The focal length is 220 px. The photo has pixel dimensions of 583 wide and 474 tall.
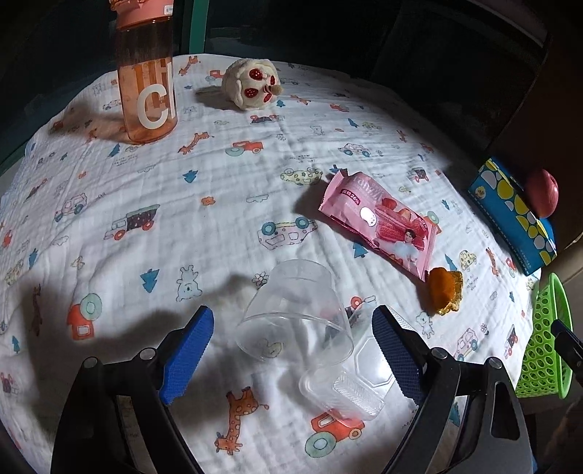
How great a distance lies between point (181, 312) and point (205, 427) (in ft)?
0.265

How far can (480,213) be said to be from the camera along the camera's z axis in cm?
29.5

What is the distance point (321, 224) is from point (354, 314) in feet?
0.275

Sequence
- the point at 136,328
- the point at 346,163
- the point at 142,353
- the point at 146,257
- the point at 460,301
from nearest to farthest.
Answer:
the point at 142,353
the point at 136,328
the point at 146,257
the point at 460,301
the point at 346,163

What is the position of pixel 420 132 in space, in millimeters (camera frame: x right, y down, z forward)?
(306, -273, 414)

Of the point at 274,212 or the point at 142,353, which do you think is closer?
the point at 142,353

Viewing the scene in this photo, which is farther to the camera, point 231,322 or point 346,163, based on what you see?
point 346,163

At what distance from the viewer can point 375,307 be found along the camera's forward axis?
16.8 cm

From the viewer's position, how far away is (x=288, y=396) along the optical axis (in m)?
0.122

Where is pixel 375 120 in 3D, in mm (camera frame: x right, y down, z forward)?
(170, -255, 375)

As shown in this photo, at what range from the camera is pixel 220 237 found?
0.174 metres

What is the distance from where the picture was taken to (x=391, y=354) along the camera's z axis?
0.088 metres

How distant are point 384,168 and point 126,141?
35.8 centimetres

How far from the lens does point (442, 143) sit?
427 mm

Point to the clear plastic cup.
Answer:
(297, 310)

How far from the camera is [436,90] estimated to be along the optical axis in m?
0.461

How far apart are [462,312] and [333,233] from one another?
16.8 cm

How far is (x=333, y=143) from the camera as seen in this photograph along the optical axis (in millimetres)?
280
